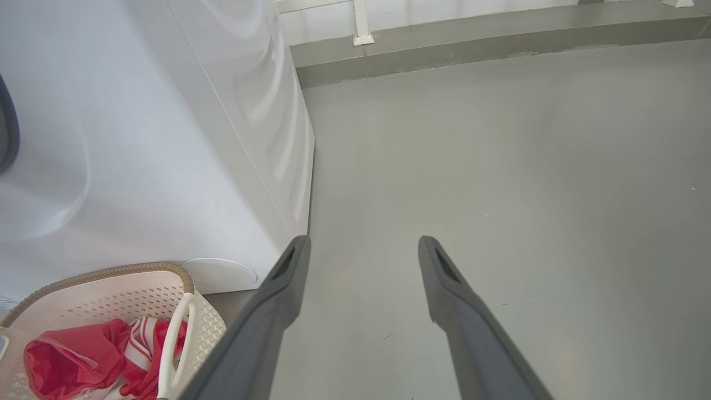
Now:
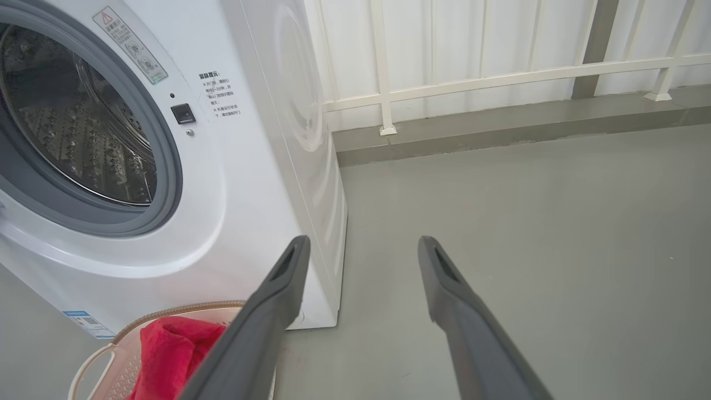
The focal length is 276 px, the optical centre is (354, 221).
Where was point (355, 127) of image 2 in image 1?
[322, 37]
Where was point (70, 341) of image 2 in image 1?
out of view
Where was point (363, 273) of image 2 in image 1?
[334, 216]
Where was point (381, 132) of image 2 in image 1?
[355, 41]
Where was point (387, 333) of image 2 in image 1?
[365, 288]
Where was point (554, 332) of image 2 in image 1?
[563, 279]
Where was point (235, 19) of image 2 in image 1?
out of view
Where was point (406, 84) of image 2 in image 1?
out of view
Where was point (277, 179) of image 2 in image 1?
[153, 58]
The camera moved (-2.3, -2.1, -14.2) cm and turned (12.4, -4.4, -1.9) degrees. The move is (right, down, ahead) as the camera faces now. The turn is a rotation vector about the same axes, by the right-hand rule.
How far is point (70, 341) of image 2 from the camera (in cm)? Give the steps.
Match in image 1: out of view, so can't triangulate
Depth by eye ~ 70.7 cm
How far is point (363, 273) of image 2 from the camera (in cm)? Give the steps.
Match in image 1: (334, 216)
Lens distortion: small
Without the rotation = (334, 216) rotated by (-12.4, 4.4, 1.9) degrees = (354, 276)
Parallax in x = 354 - 363 = -9 px, too small to triangulate
Depth by eye ~ 72.2 cm
